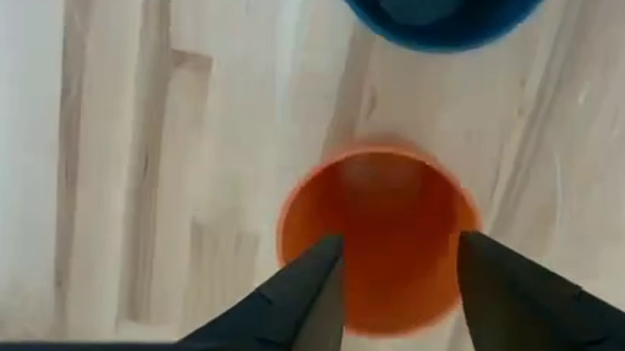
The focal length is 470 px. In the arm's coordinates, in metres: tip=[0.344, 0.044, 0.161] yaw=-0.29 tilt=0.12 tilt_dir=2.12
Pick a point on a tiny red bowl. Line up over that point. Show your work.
Tiny red bowl: pixel (380, 236)
Going straight down, the gripper lands at: (394, 133)
Gap right in the picture ≈ -0.007 m
Gap up in the picture ≈ -0.057 m
Picture right, in the arm's axes = (cos(yaw), sin(yaw)) = (cos(-0.29), sin(-0.29)) = (0.958, -0.286)
Picture up, in the arm's axes = (-sin(yaw), cos(yaw)) = (0.286, 0.958)
Move = gap right × picture right + gap up × picture up = -0.007 × (0.958, -0.286) + (-0.057) × (0.286, 0.958) = (-0.023, -0.053) m
Goal = tip + move = (0.344, 0.044) + (-0.023, -0.053) = (0.321, -0.009) m
Length of the move = √((-0.023)² + (-0.053)²) = 0.058 m
Already lined up (within 0.02 m)? 0.058 ≥ 0.02, so no
